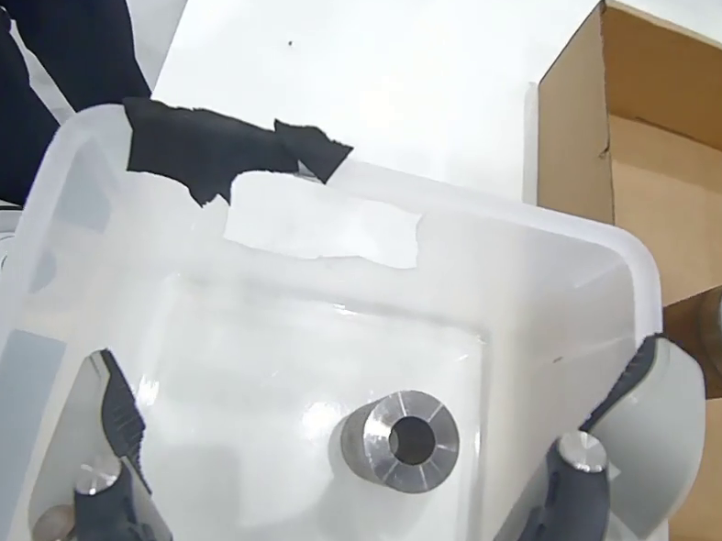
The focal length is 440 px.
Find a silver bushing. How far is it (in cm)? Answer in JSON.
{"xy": [402, 452], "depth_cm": 16.6}
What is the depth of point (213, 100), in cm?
24.9
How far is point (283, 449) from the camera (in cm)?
20.5
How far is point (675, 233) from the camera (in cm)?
28.0
